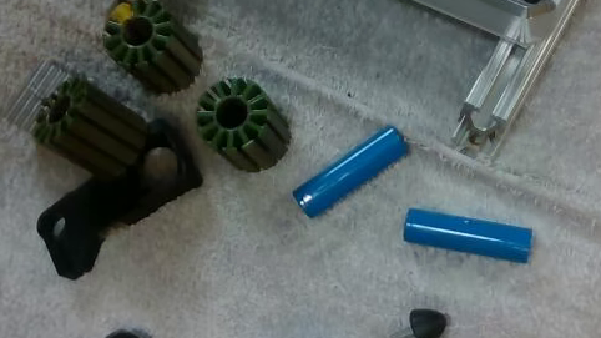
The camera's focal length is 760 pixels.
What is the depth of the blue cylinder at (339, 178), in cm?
40.2
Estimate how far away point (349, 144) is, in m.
0.421
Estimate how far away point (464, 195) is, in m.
0.404
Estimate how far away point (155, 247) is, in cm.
42.3
